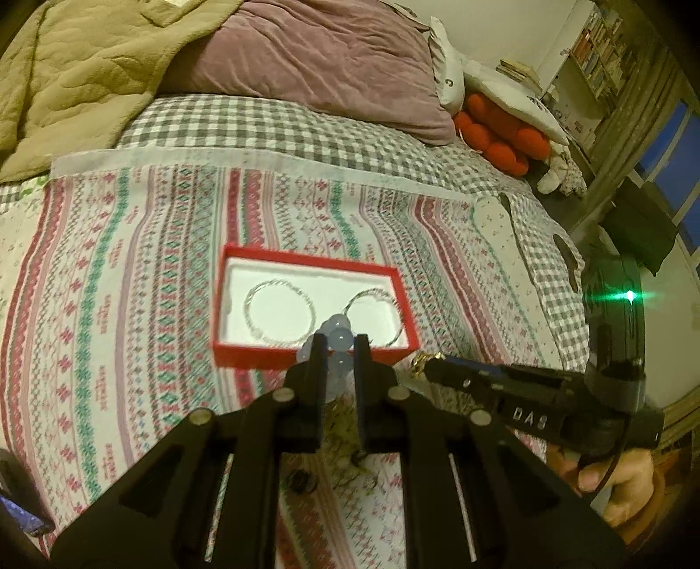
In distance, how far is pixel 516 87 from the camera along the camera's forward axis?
59.8cm

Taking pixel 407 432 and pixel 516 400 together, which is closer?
pixel 407 432

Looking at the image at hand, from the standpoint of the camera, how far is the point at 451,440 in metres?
0.062

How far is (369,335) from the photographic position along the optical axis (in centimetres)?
24.8

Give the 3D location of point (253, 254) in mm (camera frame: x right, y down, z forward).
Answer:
(-77, -19, 233)

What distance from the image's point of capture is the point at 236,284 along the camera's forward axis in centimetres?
22.7

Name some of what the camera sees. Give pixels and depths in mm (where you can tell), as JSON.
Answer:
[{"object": "silver bracelet", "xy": [280, 313]}, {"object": "pale blue bead bracelet", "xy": [338, 337]}, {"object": "red box", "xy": [270, 358], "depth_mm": 200}, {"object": "beige blanket", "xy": [79, 75]}]

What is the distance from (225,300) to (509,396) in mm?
213

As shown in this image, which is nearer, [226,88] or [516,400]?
[516,400]

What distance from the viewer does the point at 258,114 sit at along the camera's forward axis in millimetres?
397

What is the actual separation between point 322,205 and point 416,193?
18.2 cm

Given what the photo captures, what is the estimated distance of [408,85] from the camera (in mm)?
589

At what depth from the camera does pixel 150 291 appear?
216 millimetres

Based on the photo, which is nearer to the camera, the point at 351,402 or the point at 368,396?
the point at 368,396

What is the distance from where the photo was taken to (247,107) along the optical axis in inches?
15.69

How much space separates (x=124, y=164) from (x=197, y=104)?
20.1 centimetres

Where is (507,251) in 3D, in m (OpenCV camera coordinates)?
(0.367, -0.054, 0.503)

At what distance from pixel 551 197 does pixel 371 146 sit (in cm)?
86.0
